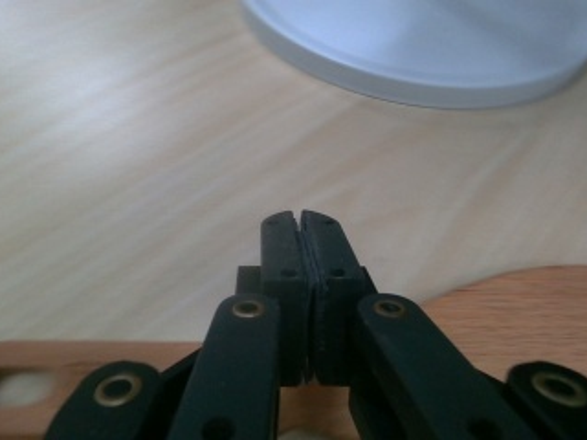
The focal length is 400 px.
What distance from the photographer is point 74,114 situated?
0.165 m

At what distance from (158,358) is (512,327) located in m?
0.085

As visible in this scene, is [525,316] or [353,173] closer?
[525,316]

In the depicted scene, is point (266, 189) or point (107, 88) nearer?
point (266, 189)

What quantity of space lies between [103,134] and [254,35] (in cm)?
9.9

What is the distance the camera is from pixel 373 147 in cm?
17.2

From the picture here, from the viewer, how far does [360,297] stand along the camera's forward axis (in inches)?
3.06

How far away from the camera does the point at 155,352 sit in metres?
0.095

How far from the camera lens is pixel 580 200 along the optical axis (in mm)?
167

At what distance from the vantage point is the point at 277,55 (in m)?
0.201

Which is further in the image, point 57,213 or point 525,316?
point 57,213

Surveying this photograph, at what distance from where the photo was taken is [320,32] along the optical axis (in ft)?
0.651

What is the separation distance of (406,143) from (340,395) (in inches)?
4.58

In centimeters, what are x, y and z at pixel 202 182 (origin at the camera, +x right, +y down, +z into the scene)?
(-3.6, -1.5, 15.2)

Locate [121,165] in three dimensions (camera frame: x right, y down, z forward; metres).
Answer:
(-0.068, -0.022, 0.152)

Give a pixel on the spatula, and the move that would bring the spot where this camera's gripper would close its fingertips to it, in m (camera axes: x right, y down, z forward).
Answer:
[567, 307], offset (0.067, 0.015, -0.009)

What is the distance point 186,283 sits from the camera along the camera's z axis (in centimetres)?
12.8

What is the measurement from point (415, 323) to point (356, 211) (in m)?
0.087
